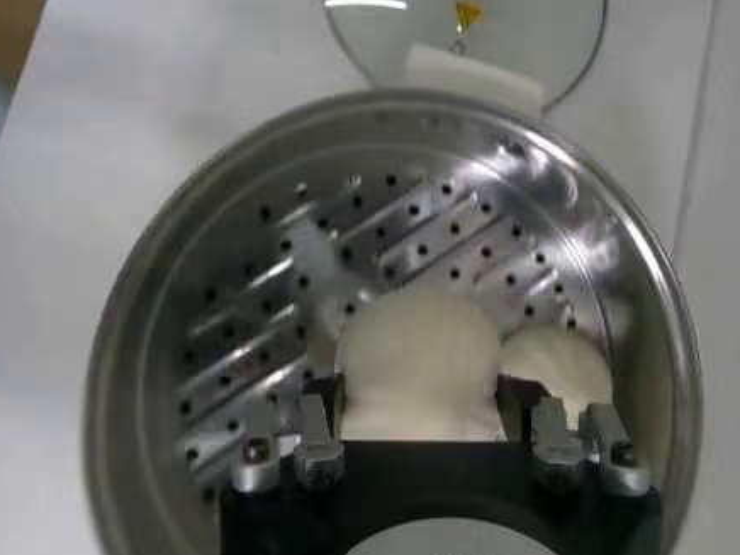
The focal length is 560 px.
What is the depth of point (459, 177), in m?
0.348
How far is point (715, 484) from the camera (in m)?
0.517
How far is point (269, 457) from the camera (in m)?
0.152
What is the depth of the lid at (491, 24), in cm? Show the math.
True size ≈ 27.0 cm
Opposite edges: (333, 24), (603, 24)
Size in the image = 603 − 333 = 270 px
Depth = focal length × true size ÷ size in the image = 560 × 27.0 ÷ 270 = 56.0 cm
